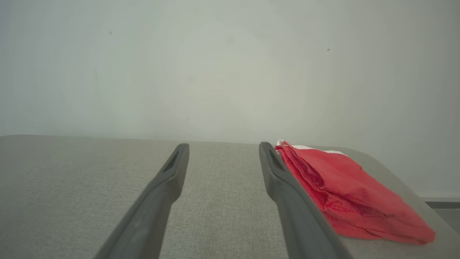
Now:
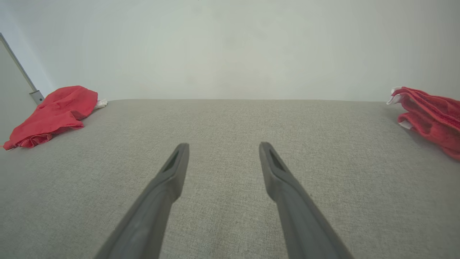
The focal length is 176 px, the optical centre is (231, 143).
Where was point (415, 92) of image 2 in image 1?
[288, 149]
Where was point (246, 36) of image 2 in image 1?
[159, 74]
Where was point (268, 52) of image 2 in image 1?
[183, 92]
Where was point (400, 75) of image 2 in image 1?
[301, 119]
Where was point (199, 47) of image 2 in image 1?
[110, 80]
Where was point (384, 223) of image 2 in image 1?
out of view
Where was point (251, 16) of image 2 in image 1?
[162, 55]
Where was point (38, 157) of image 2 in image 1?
out of view
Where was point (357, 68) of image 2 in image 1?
[264, 112]
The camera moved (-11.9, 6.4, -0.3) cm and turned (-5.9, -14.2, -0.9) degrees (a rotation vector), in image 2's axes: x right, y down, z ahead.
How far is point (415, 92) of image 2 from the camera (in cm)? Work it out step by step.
Same point in image 1: (288, 149)
Lens distortion: too large to triangulate
Depth by eye ~ 25.3 cm
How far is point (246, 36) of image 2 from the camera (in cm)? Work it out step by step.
Same point in image 1: (159, 74)
Lens distortion: small
Corrected for the turn = (159, 74) rotated by (5.9, 14.2, 0.9) degrees = (205, 57)
Disparity in x = 205 - 246 = -41 px
Pixels from centre = 205 - 231 = -26 px
Depth = (focal length * move right - pixels from centre * move ahead) / disparity = (176 * (-11.9) - (-26) * (-0.3)) / (-41) = (-2094.4 - 7.8) / (-41) = -2102.2 / (-41) = 51.3 cm
